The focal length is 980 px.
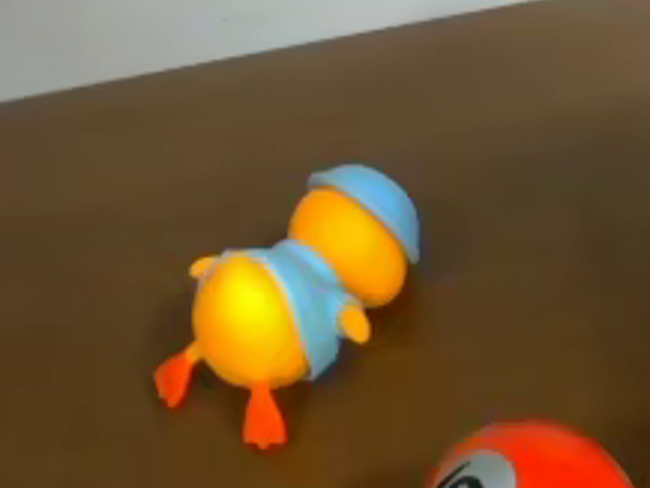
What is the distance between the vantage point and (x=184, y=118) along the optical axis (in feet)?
1.87

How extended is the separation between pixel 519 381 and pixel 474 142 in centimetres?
17.2

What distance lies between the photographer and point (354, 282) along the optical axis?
37.2 centimetres

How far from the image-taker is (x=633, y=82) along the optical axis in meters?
0.50

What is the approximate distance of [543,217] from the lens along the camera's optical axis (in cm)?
42.0

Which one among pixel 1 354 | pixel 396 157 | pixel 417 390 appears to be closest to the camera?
pixel 417 390

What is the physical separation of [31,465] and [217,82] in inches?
11.92

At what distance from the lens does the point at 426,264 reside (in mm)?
410

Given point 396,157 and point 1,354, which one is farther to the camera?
point 396,157

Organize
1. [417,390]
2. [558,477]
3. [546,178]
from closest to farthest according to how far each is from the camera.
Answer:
[558,477] → [417,390] → [546,178]

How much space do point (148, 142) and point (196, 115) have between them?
0.04 m

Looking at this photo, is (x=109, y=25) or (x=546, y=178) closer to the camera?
(x=546, y=178)

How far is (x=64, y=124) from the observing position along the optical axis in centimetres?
59.2

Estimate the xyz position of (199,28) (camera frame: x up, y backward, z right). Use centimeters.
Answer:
(13.8, -61.6, -8.0)

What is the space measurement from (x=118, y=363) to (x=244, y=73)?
0.26 metres

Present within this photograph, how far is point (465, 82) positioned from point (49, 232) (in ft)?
0.77

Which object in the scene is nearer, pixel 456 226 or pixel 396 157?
pixel 456 226

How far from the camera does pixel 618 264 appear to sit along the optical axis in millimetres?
385

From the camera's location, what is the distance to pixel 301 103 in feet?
1.82

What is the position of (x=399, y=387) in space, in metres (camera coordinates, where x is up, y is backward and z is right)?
(-0.051, -0.353, 0.027)

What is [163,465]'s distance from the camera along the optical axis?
0.35 meters

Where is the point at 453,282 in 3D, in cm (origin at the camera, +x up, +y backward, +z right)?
(-1.5, -39.5, 5.3)

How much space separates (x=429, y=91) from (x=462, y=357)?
0.22 metres
